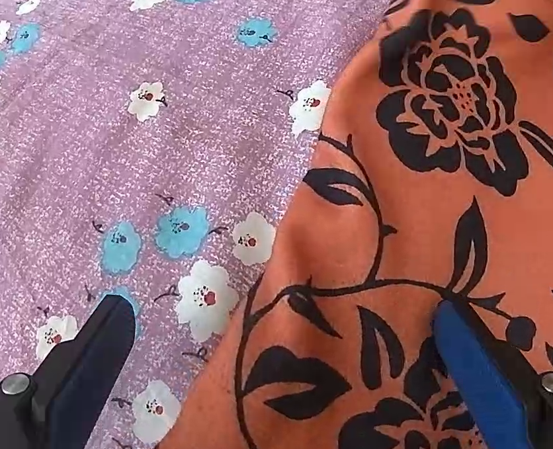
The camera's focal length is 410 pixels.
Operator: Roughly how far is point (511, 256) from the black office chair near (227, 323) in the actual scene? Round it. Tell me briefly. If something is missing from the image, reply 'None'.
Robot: None
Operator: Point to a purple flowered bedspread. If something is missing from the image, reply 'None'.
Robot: (99, 79)
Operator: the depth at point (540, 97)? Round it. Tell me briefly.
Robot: It's about 6 in away.
